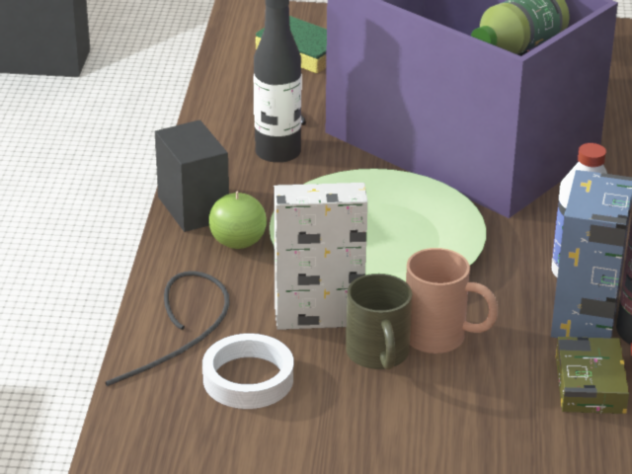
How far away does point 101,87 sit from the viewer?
3.756 metres

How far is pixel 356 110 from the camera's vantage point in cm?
218.7

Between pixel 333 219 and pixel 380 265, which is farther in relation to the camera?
pixel 380 265

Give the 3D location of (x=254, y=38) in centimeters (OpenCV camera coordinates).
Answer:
(-9.0, -28.9, 246.0)

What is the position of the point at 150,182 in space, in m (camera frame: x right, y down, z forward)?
(-0.336, -0.111, 3.445)

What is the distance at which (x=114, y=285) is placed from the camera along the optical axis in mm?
3156

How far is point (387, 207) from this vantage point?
209.5 centimetres

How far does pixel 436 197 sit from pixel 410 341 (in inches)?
11.03

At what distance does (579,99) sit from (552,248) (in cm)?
20.2

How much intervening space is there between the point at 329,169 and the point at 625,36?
1.860ft

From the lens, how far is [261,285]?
6.458ft

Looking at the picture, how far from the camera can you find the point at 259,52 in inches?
83.24

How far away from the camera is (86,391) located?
2.908 m

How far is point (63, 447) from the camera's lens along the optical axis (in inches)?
109.89

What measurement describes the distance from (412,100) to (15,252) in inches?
52.86

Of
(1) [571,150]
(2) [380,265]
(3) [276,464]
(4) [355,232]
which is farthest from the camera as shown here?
(1) [571,150]

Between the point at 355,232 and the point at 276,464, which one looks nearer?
the point at 276,464

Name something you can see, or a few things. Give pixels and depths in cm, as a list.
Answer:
- box (592, 255): 181.8 cm
